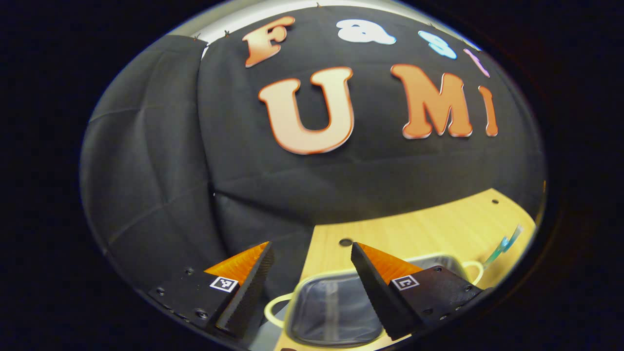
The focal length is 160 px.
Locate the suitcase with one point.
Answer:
(336, 312)

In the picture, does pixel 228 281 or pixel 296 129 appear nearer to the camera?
pixel 228 281

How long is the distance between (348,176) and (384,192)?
16.6cm

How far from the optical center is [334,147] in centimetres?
51.5

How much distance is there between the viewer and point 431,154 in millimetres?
443

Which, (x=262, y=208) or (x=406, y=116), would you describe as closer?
(x=406, y=116)

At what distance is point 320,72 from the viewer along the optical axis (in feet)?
1.376

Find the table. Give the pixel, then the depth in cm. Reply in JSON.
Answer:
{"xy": [439, 229], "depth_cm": 37.3}

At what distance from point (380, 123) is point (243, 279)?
558 mm

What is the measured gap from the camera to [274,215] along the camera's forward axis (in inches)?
26.10

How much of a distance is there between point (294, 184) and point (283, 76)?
46.6 cm

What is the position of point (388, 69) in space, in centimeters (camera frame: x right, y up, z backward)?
(26.4, 42.3, -35.6)

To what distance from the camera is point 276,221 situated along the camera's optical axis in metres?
0.669

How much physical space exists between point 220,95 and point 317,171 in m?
0.540

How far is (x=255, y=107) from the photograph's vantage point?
492 millimetres

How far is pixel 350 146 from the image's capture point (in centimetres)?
51.5

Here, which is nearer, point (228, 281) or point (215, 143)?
point (228, 281)

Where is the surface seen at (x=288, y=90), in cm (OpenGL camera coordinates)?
(-7.9, 34.3, -45.2)

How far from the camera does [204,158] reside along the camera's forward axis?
58.2cm
